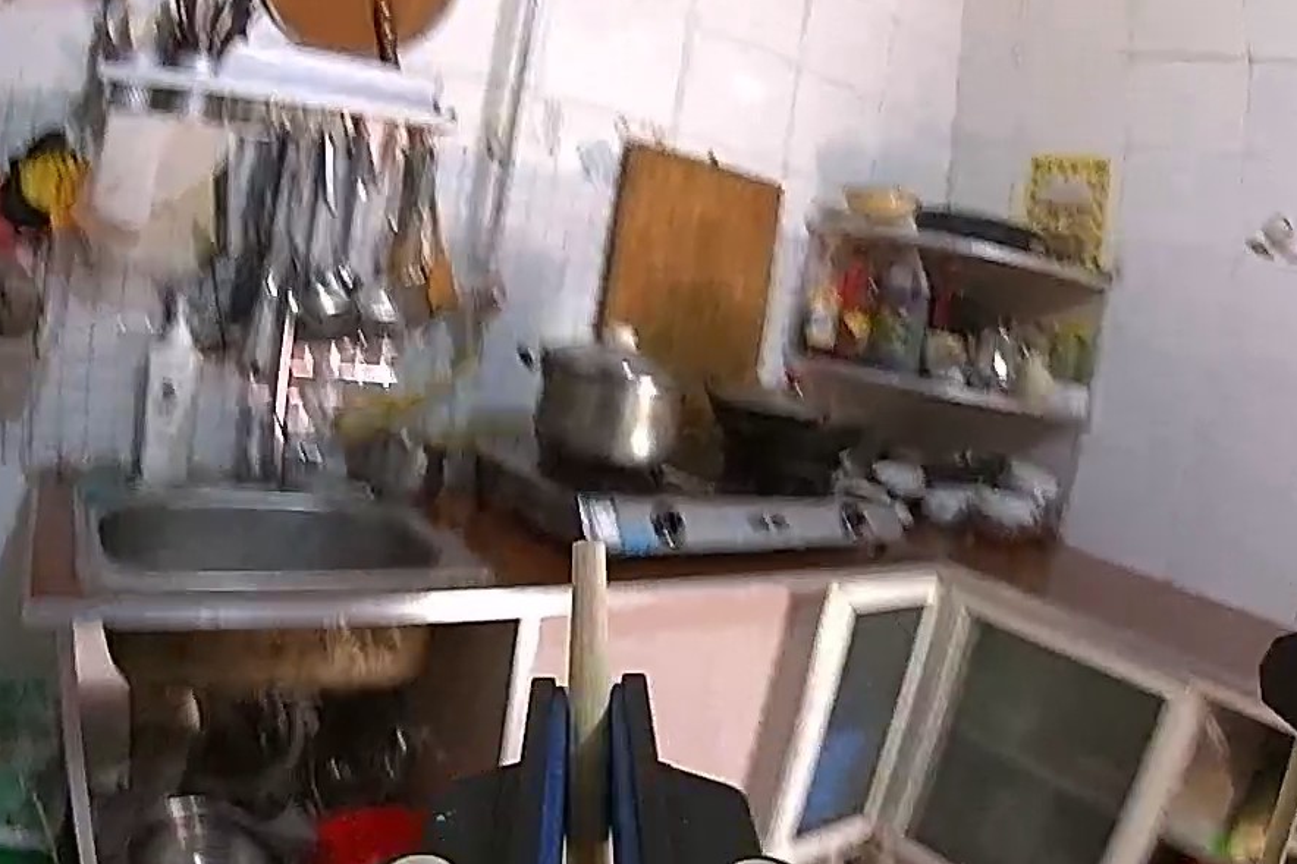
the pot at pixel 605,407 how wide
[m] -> About 0.23 metres across.
